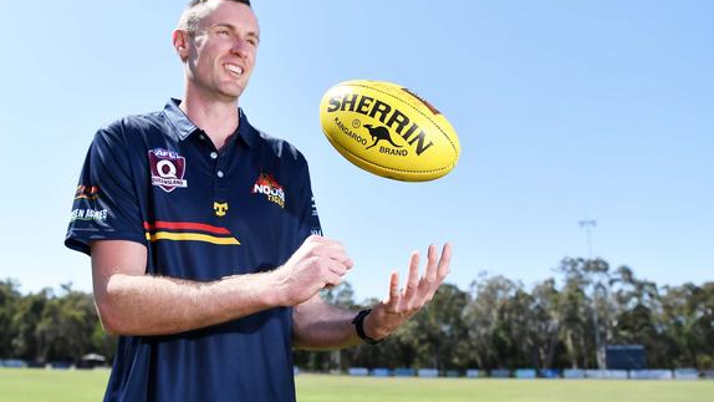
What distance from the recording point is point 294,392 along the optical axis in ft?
9.66

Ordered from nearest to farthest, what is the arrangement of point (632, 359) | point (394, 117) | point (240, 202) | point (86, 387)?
point (240, 202)
point (394, 117)
point (86, 387)
point (632, 359)

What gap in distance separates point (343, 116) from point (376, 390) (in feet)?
105

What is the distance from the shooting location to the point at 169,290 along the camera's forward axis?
96.1 inches

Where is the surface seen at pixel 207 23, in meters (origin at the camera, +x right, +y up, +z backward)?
(-0.60, 0.71, -2.93)

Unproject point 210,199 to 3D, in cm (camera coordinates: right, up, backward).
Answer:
(-57, 0, -287)

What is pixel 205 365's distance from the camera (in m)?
2.69

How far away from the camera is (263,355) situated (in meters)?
2.82

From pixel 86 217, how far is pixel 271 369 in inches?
35.4

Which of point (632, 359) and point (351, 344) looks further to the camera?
point (632, 359)

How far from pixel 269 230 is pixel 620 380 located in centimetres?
6576

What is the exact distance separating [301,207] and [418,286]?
30.7 inches

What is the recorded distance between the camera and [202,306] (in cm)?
241

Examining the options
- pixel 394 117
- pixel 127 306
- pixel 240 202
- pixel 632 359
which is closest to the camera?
pixel 127 306

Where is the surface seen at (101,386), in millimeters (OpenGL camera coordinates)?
(-11578, -8393, -33154)

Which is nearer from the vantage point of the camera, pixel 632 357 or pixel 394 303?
pixel 394 303

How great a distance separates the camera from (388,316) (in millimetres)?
2912

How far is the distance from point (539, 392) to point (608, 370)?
42.4 meters

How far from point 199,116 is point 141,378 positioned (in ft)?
3.59

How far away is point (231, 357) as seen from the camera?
2735mm

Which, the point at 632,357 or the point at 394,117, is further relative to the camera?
the point at 632,357

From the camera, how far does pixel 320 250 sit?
2.40m

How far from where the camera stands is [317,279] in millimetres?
2376
